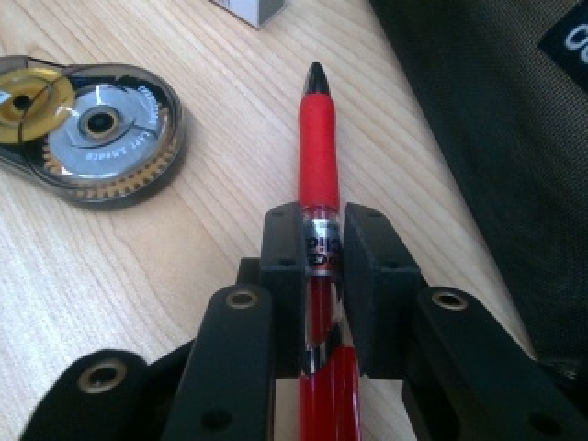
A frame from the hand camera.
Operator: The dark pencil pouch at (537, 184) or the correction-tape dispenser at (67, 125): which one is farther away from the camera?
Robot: the correction-tape dispenser
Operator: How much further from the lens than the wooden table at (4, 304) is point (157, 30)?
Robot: 5.1 cm
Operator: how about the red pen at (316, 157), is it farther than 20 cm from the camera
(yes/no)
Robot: no
